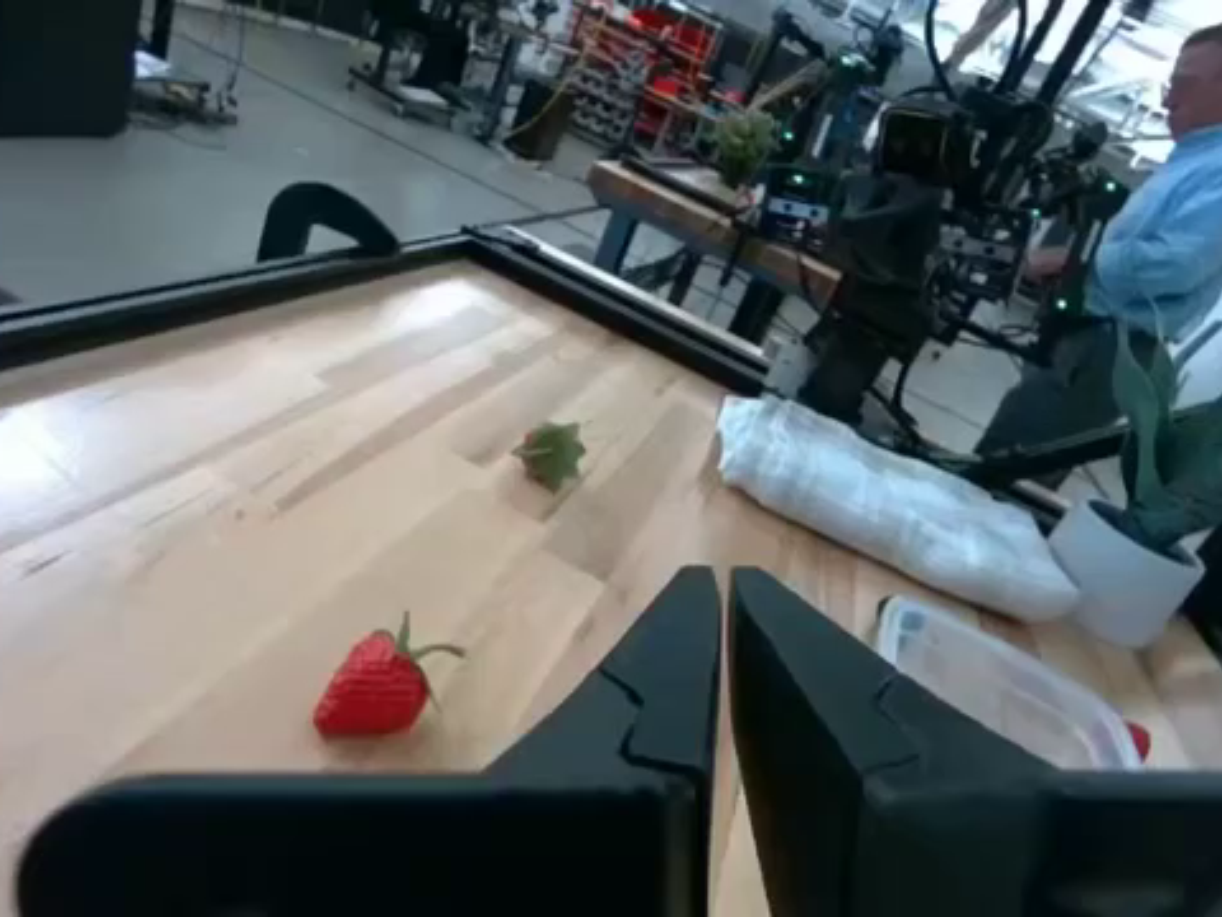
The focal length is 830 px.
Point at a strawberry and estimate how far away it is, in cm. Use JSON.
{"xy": [375, 699], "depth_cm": 27.1}
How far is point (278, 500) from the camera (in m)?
0.36
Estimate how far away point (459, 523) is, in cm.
40.4
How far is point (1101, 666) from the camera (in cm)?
56.0
